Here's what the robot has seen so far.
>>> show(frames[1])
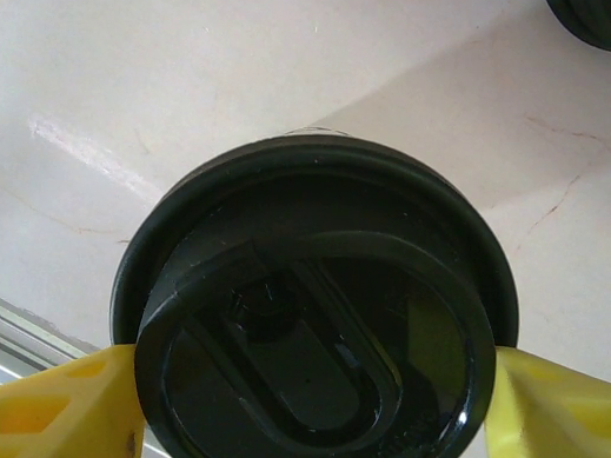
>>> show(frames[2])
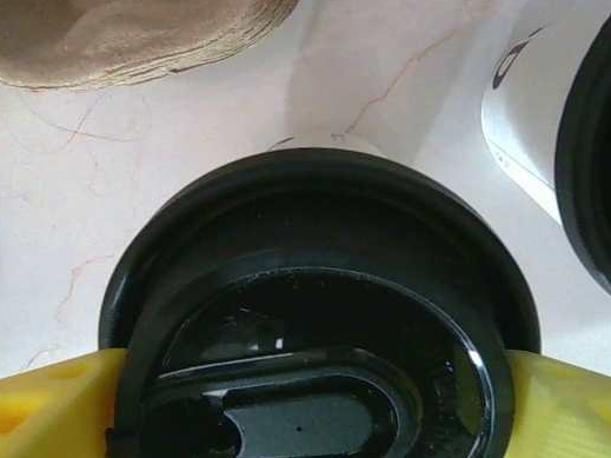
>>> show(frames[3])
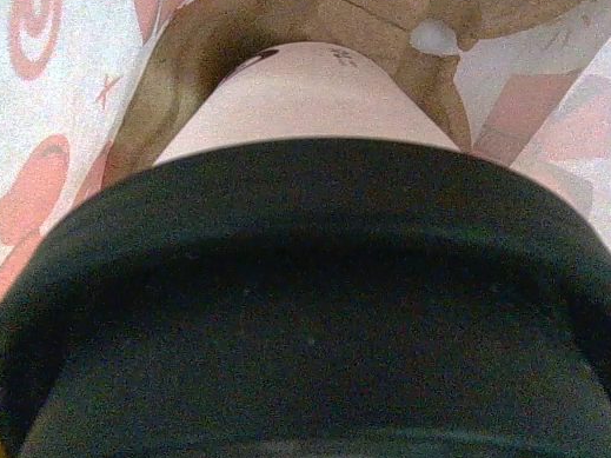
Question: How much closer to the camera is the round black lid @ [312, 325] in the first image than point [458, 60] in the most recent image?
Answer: 2.7 inches

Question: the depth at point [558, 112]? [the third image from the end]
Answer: about 7.6 inches

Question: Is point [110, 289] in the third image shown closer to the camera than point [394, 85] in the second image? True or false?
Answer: true

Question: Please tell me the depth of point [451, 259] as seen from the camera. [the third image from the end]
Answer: about 3.5 inches

